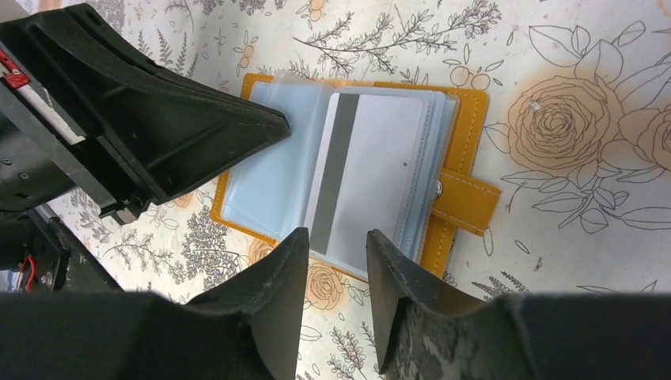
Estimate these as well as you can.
### If you measured straight from the spot at <399, 150> to the spot at <336, 334> with a ruler, what would you get? Answer in cm. Reply in plain English.
It comes to 10.8 centimeters.

### What's the extra depth of the spot at <328, 55> beyond the spot at <48, 70>? Answer in cm. Reply in plain English.
By about 5.6 centimeters.

### Is the spot at <491, 96> nearer the camera than the spot at <336, 334>, or is it the reverse? Reply in plain English.
The spot at <491, 96>, by the look of it.

### In this image, is the spot at <264, 356> over 4 centimeters away from the camera?
Yes

### Give the depth of the spot at <399, 150> relative to the camera. Answer in cm. Reply in plain English.
About 16.2 centimeters from the camera.

### I want to know how far the spot at <502, 246> is from the camera. Answer in cm. Reply in plain English.
Somewhere near 15.0 centimeters.

